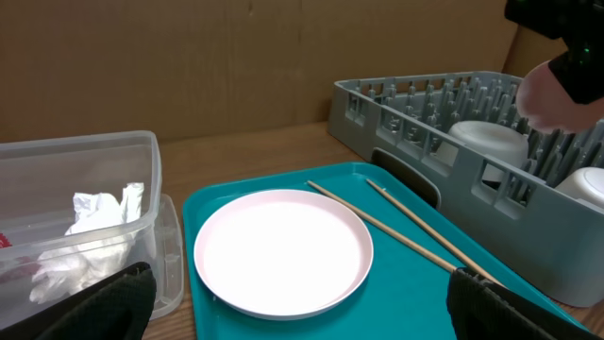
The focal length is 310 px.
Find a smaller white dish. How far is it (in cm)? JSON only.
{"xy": [492, 138], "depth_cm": 41.1}
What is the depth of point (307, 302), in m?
0.279
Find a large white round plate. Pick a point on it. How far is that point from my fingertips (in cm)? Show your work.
Where the fingertips would meet: at (300, 279), depth ≈ 9.5 cm
Large white round plate: at (284, 250), depth ≈ 33.6 cm
Ahead = object depth - fingertip depth = 33.6 - 9.5 = 24.1 cm
Right of the fingertips ≈ -1.9 cm
Down from the fingertips ≈ 5.4 cm
Distance = √(ahead² + right² + down²) = √(24.1² + (-1.9)² + 5.4²) = 24.8 cm
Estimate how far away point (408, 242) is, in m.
0.353
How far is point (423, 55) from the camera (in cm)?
74.4
